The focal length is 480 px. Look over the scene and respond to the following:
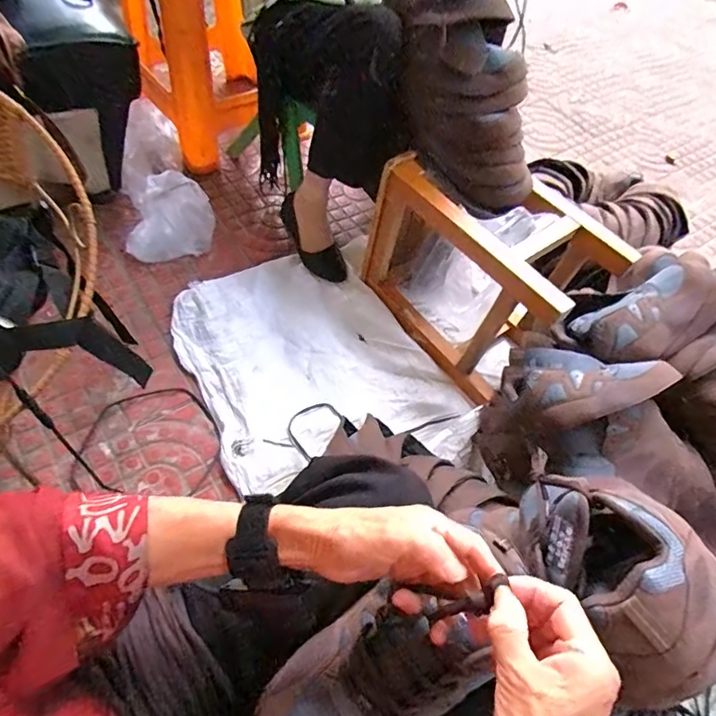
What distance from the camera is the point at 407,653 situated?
0.354 metres

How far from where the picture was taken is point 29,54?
2.757 ft

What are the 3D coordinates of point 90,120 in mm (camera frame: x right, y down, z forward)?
(-545, -483, 972)

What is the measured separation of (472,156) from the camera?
31.03 inches

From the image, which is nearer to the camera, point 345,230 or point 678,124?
point 345,230

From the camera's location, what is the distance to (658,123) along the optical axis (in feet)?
5.115

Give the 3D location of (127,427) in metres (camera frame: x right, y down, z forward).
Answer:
(-0.403, 0.122, 0.836)

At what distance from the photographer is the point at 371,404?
35.21 inches

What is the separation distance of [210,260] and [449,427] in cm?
64.1

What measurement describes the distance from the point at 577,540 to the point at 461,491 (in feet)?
1.083

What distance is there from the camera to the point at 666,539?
359 mm

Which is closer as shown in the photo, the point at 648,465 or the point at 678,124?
the point at 648,465

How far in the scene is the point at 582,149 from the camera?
4.843ft

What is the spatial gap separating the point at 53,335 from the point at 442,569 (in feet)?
1.578

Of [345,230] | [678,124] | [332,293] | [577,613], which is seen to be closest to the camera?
[577,613]

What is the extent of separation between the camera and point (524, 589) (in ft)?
0.955

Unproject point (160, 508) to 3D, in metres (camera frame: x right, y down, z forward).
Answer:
(-0.136, 0.104, 0.330)

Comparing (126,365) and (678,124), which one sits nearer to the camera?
(126,365)

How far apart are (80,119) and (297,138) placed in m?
0.434

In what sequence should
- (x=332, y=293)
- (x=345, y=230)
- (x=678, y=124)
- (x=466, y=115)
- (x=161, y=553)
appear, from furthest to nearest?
(x=678, y=124) → (x=345, y=230) → (x=332, y=293) → (x=466, y=115) → (x=161, y=553)

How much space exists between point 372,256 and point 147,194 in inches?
19.67

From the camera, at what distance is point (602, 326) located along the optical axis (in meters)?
0.681

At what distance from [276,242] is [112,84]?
0.438m
